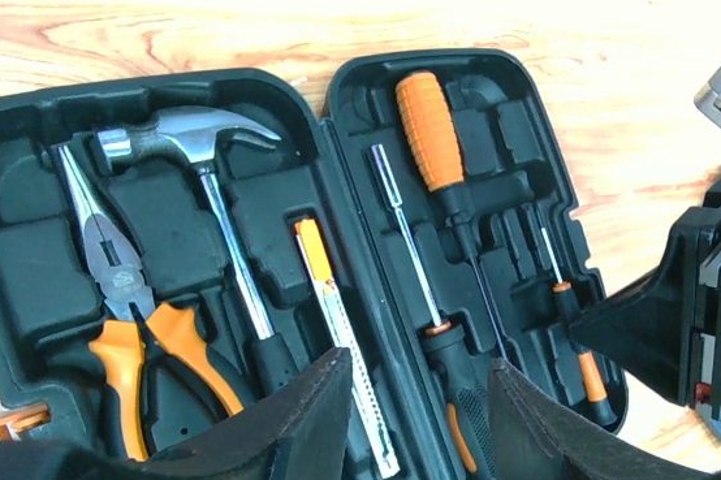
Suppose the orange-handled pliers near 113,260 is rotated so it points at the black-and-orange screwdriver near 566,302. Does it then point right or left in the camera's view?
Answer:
right
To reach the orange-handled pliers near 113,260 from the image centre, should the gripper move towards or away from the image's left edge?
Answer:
towards
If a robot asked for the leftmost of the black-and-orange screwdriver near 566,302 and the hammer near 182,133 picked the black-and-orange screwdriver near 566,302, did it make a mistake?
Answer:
yes
